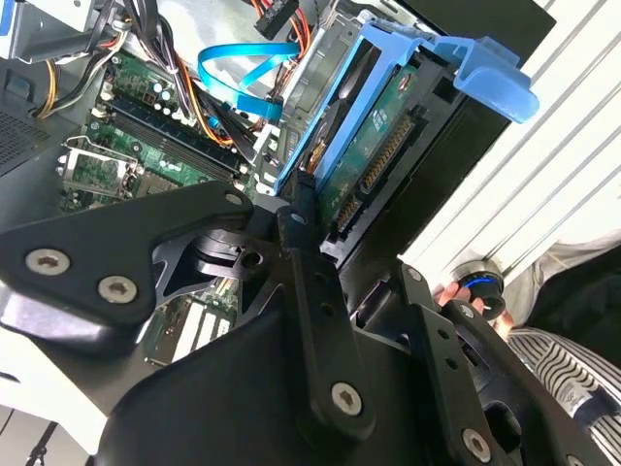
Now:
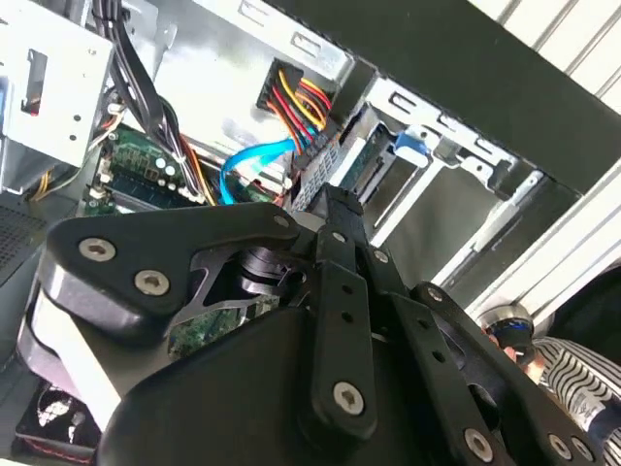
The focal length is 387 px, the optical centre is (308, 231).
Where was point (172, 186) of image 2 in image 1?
[166, 111]
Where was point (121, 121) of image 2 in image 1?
[125, 49]
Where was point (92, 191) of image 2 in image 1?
[94, 110]
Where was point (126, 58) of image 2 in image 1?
out of view
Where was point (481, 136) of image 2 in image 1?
[419, 19]
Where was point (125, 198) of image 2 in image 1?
[124, 118]
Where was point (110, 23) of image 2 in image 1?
out of view
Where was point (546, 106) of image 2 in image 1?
out of view
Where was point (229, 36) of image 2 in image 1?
out of view
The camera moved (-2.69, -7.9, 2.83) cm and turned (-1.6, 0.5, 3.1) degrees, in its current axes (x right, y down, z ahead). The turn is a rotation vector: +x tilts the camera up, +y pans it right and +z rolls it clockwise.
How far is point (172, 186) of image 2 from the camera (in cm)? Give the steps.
Match in image 1: (166, 111)
Lens distortion: small
Corrected for the turn = (166, 111) rotated by (1.6, -0.5, -3.1) degrees = (154, 107)
Shift in y = 107 - 186 = -79 px
Pixels from centre = 107 - 231 = -124 px
Depth = (focal length * move down - pixels from centre * move ahead) / shift = (387 * (-7.9) - (-124) * 2.83) / (-79) = (-3057.3 - (-350.92)) / (-79) = -2706.38 / (-79) = 34.3 cm
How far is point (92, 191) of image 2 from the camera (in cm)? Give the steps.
Match in image 1: (94, 110)
Lens distortion: small
Corrected for the turn = (94, 110) rotated by (1.6, -0.5, -3.1) degrees = (81, 109)
Shift in y = 109 - 191 = -82 px
Pixels from centre = 109 - 231 = -122 px
Depth = (focal length * move down - pixels from centre * move ahead) / shift = (387 * (-7.9) - (-122) * 2.83) / (-82) = (-3057.3 - (-345.26)) / (-82) = -2712.04 / (-82) = 33.1 cm
